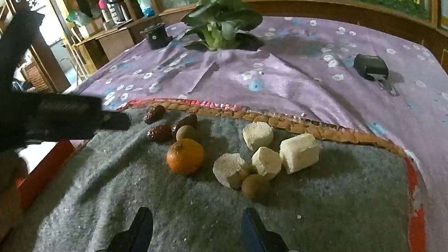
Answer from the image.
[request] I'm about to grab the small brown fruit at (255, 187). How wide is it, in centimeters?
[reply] Probably around 1.9 cm.
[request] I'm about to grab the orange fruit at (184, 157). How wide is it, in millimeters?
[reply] Approximately 33 mm.
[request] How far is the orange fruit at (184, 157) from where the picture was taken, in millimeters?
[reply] That's 188 mm.
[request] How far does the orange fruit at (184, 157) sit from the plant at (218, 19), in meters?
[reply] Somewhere around 0.301 m.
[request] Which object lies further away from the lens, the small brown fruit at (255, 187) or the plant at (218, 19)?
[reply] The plant is deeper.
